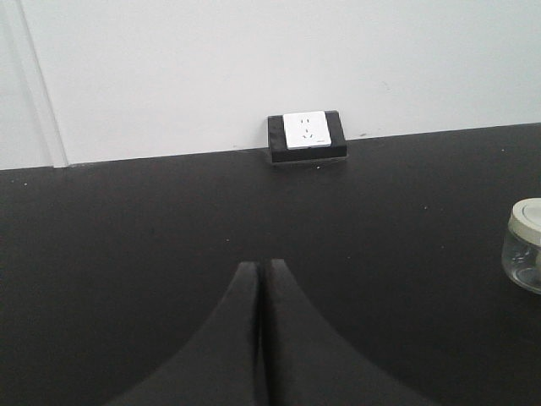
> Left or right: which way must the jaws travel to line up with the lid?
right
> Along the approach direction, how far is the jar past the fingertips? In inches, please. Round it.
10
> would 14 inches of forward travel leave the gripper short of the lid
Answer yes or no.
no
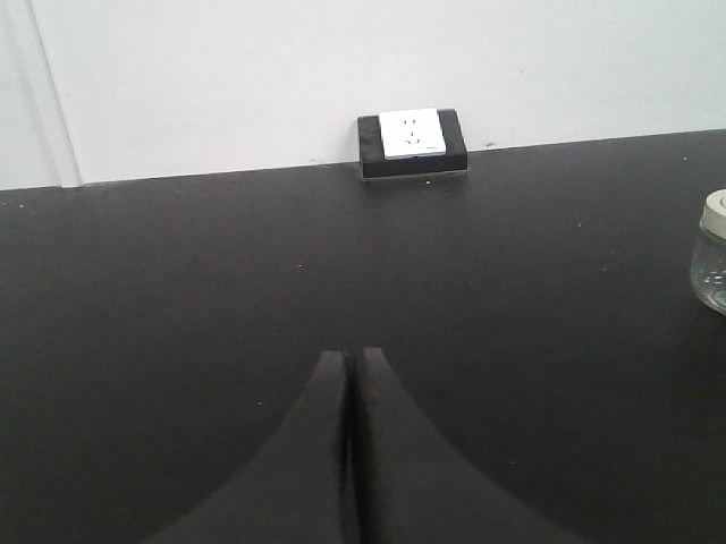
> Left or right: which way must the jaws travel to line up with the jar?
right
> Along the approach direction, how far is the jar past the fingertips? In inches, please. Round it.
11
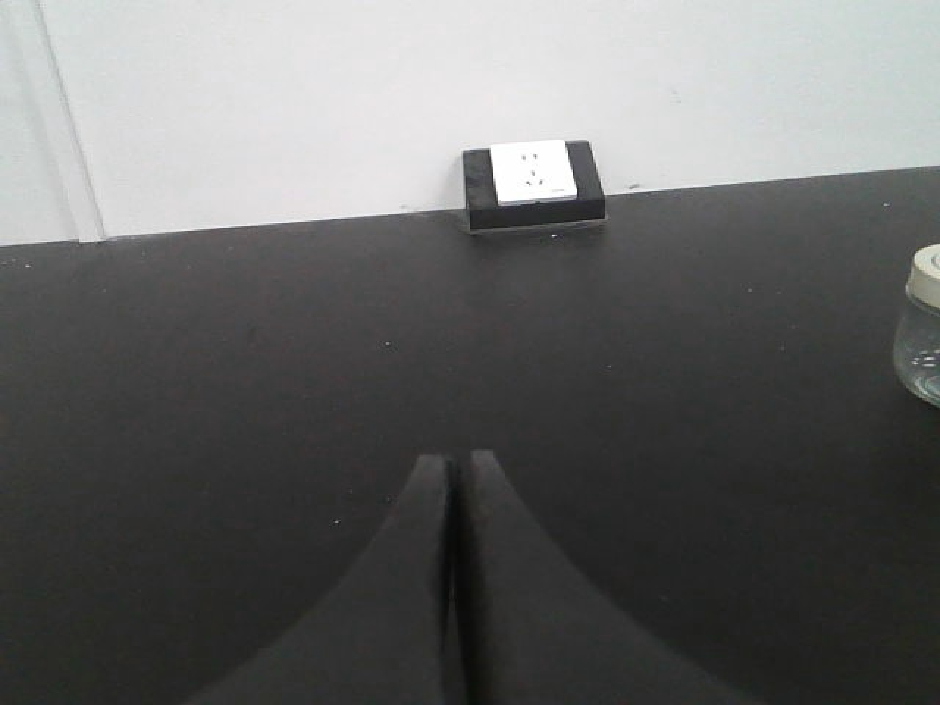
> Left or right: which way must the jaws travel to line up with the jar?
right
> Along the approach direction, how far is the jar past the fingertips? In inches, please. Round it.
11
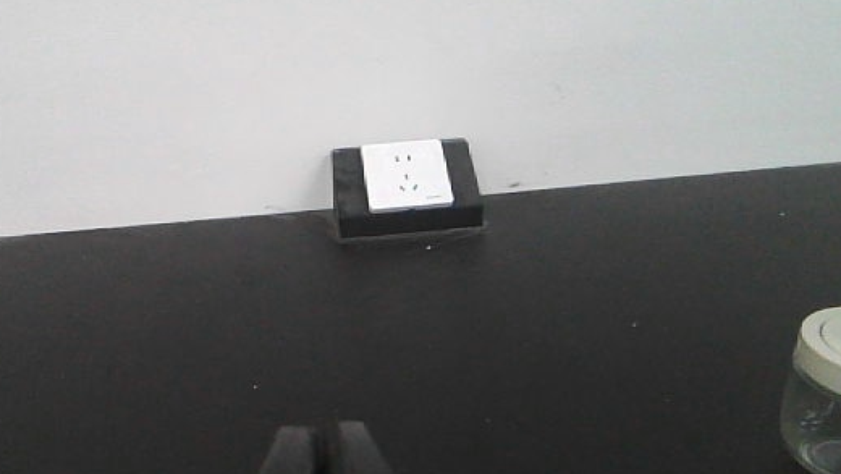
> Left or right: which way must the jaws travel to line up with the jar?
right
> Along the approach direction, how far is the lid past the fingertips? In inches, please. Round it.
10
